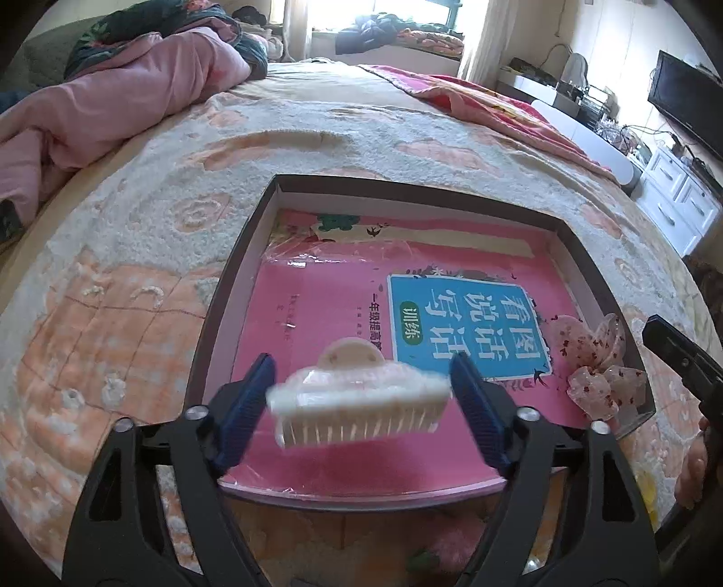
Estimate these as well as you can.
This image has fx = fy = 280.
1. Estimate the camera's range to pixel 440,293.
Pixel 440,293 sits about 0.196 meters away.
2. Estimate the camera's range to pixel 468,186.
Pixel 468,186 sits about 0.323 meters away.
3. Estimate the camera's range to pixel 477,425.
Pixel 477,425 sits about 0.080 meters away.
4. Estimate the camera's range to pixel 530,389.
Pixel 530,389 sits about 0.153 meters away.
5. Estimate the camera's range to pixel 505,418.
Pixel 505,418 sits about 0.069 meters away.
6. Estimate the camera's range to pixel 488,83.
Pixel 488,83 sits about 1.945 meters away.
